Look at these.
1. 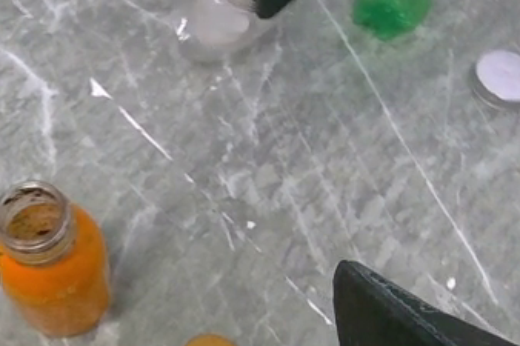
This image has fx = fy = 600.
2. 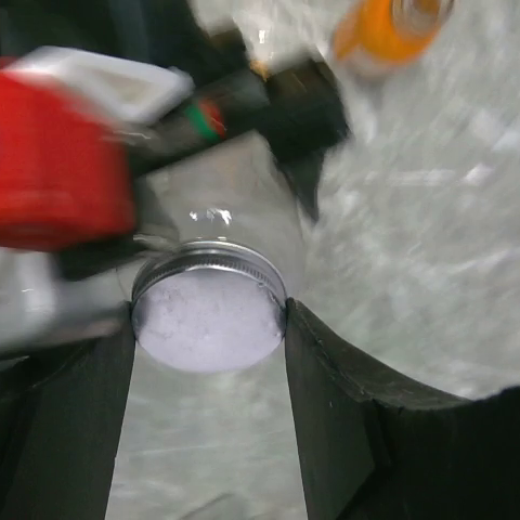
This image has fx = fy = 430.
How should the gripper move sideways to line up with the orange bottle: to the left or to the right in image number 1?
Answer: left
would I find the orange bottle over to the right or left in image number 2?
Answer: right
